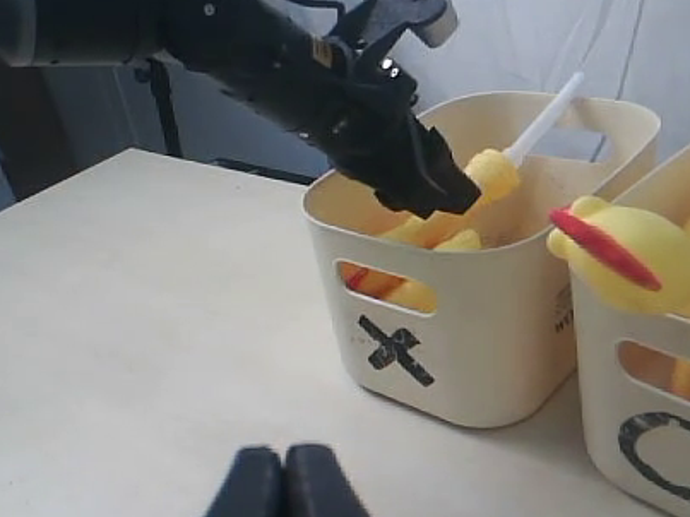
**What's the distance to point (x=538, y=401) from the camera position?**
57.3 cm

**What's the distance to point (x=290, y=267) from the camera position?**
80.2 cm

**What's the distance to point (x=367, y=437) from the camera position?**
57.9 cm

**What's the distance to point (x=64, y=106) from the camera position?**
208.0 cm

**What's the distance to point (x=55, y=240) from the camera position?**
93.8 cm

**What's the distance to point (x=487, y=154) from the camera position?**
64.5 cm

